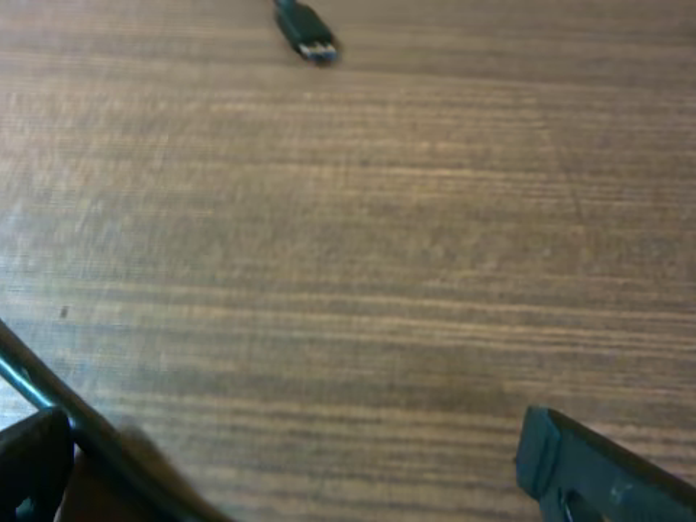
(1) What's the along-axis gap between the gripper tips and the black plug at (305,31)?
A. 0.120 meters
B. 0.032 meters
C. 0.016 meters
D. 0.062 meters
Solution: A
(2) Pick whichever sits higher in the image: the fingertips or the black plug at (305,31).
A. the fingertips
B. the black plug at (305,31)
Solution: B
